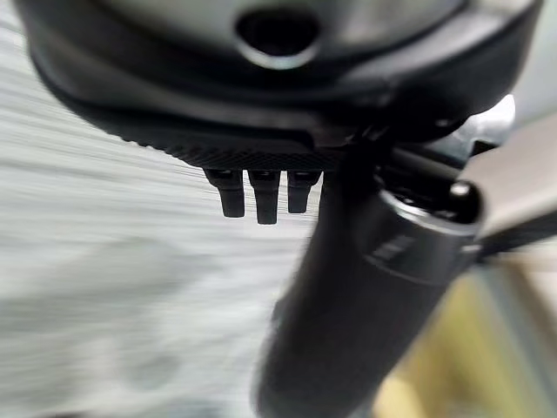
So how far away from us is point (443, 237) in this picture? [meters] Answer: 0.050 meters
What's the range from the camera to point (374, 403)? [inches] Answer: 11.7 inches
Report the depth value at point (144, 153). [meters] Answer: 0.276 meters
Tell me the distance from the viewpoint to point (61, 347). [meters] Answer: 0.184 meters
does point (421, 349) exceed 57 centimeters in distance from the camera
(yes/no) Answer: no
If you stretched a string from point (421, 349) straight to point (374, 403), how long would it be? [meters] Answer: 0.082 meters
